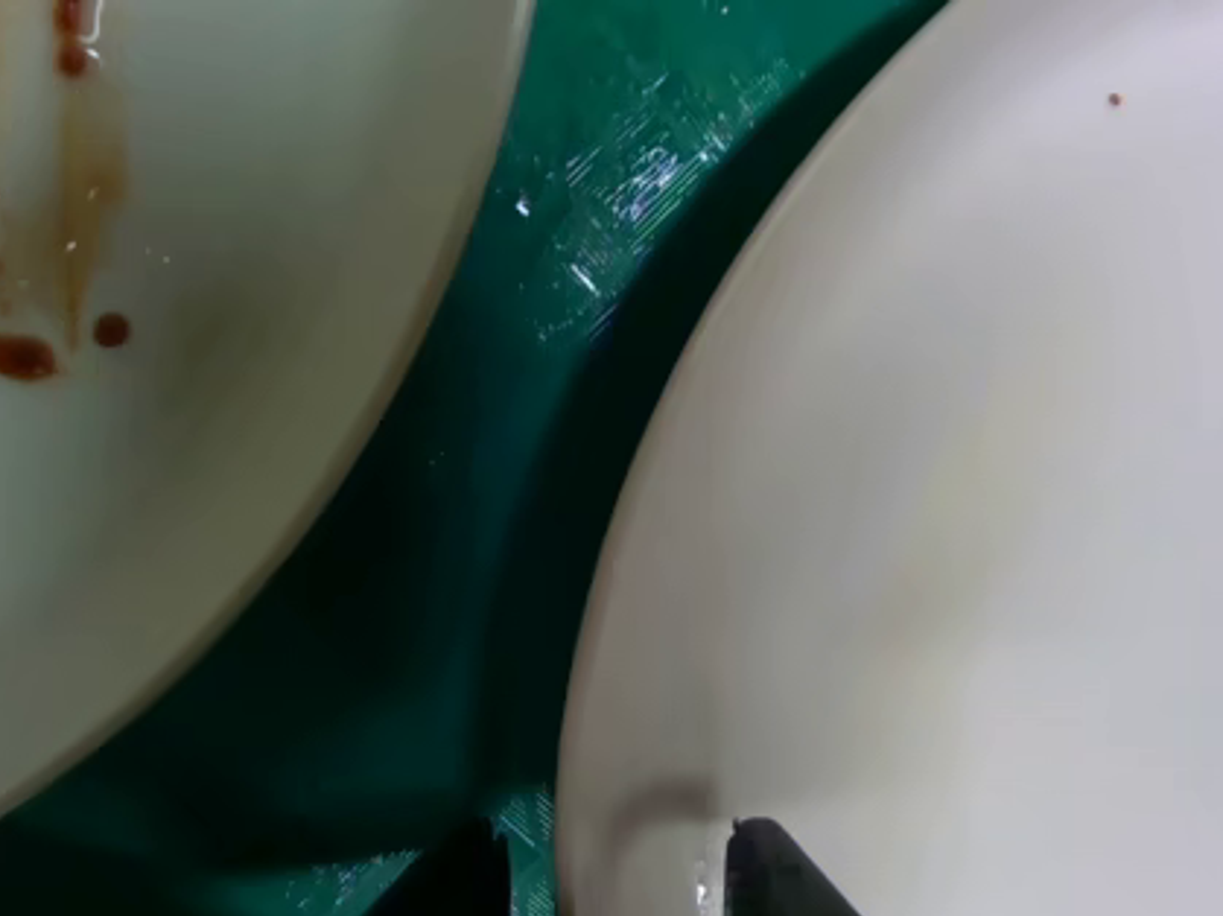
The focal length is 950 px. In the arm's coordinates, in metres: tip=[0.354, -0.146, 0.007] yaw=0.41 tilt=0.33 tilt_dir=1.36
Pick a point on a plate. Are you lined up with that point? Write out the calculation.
Plate: pixel (1069, 611)
Going straight down, the gripper lands at: (592, 819)
Offset right in the picture ≈ 0.062 m
Offset up in the picture ≈ 0.020 m
Picture right, in the arm's axes = (cos(yaw), sin(yaw)) = (cos(0.41), sin(0.41)) = (0.917, 0.399)
Picture up, in the arm's axes = (-sin(yaw), cos(yaw)) = (-0.399, 0.917)
Move = offset right × picture right + offset up × picture up = 0.062 × (0.917, 0.399) + 0.020 × (-0.399, 0.917) = (0.049, 0.043) m
New position = tip + move = (0.354, -0.146) + (0.049, 0.043) = (0.403, -0.103) m
Distance to move = √(0.049² + 0.043²) = 0.065 m
Lined up (within 0.02 m)? 0.065 ≥ 0.02, so no
